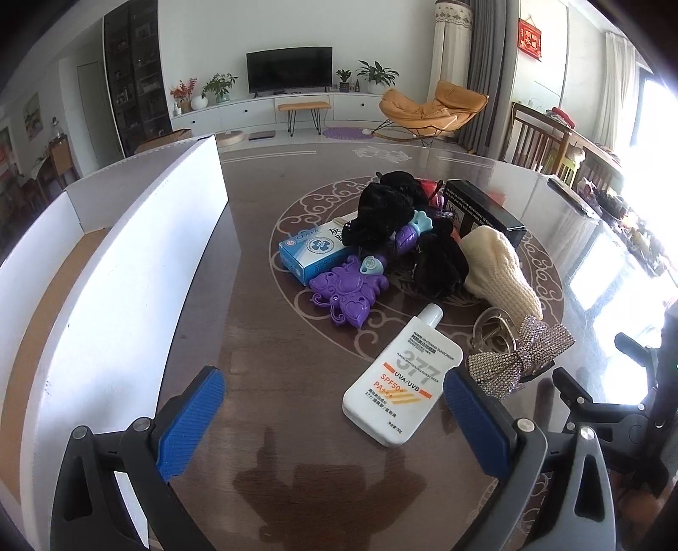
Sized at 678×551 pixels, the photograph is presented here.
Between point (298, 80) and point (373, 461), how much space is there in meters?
2.99

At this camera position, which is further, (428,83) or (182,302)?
(428,83)

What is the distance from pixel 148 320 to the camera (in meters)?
0.15

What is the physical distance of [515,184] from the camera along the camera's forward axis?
42.3 centimetres

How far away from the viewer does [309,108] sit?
1.97 meters

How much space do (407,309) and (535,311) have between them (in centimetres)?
11.0

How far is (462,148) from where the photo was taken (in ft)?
6.93

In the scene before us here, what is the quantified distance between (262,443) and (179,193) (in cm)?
21.1

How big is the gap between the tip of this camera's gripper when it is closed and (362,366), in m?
0.05

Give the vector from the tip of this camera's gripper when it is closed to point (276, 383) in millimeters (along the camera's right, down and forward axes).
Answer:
(-38, 26, 37)

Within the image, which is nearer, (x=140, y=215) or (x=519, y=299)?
(x=140, y=215)

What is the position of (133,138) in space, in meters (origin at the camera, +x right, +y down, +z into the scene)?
(-2.417, -1.896, 2.041)

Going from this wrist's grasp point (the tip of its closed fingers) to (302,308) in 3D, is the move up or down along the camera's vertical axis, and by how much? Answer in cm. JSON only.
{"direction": "up", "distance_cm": 2.4}

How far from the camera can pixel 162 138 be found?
6.162ft

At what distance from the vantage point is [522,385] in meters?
0.16

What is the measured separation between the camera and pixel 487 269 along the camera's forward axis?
0.18 meters

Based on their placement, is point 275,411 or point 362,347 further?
point 362,347

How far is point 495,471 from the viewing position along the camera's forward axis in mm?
53

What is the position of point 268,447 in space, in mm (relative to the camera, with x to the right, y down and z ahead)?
(-39, 95, 139)

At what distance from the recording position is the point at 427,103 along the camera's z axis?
5.700ft

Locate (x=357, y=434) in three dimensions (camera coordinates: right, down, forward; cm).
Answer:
(1.6, 8.7, 14.6)

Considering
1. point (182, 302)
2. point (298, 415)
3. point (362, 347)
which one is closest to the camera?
point (298, 415)

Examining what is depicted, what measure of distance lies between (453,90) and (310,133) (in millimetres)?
1420

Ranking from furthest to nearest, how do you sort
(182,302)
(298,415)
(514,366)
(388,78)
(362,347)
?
(388,78) > (182,302) > (362,347) > (298,415) > (514,366)

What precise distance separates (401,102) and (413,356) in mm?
2276

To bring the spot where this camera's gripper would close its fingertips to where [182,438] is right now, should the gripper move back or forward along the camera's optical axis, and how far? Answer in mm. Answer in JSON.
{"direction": "back", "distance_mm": 64}

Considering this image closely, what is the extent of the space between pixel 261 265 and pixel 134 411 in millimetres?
171
